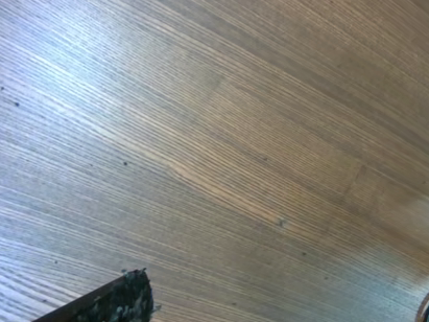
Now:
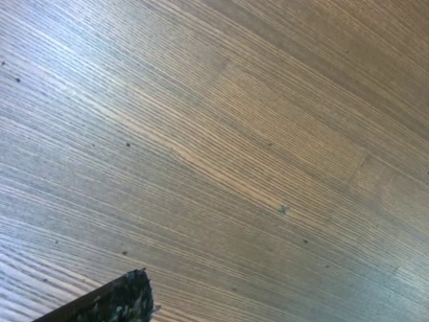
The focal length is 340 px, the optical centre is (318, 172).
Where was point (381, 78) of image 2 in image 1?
[373, 90]
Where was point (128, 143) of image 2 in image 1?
[126, 162]
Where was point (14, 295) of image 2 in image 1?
[13, 316]
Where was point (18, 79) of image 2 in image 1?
[17, 104]
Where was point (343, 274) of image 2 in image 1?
[342, 285]
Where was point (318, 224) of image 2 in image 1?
[316, 236]
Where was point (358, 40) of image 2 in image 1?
[349, 54]
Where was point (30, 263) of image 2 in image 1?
[30, 284]
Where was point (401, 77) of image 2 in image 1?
[393, 89]
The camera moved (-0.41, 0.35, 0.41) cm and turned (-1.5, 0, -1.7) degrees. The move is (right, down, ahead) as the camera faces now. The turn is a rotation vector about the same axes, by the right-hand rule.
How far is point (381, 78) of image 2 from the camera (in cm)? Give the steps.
Same point in image 1: (373, 90)
Lens distortion: small
Without the rotation = (373, 90) rotated by (1.5, 0, 1.7) degrees = (376, 82)
Shift in x = 376 − 381 = -5 px, too small to triangulate
Estimated depth ≈ 35.4 cm
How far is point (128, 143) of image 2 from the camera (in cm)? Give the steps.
Same point in image 1: (126, 162)
Lens distortion: small
Without the rotation = (126, 162) rotated by (1.5, 0, 1.7) degrees = (126, 147)
Shift in y = 147 − 143 = 4 px, too small to triangulate
Estimated depth ≈ 28.4 cm
